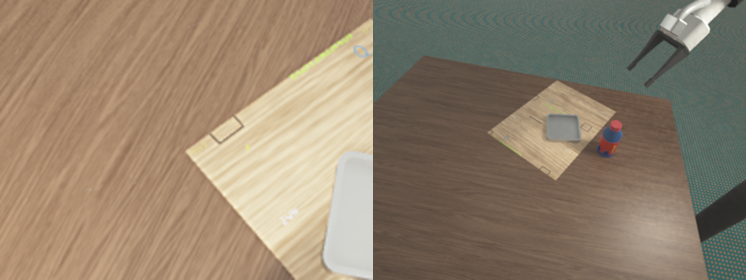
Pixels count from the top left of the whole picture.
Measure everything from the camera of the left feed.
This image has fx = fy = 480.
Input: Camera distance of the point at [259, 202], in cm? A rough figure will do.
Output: approx. 38 cm
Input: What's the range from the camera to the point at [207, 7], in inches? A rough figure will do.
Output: approx. 19 in
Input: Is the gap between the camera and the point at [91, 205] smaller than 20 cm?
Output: no
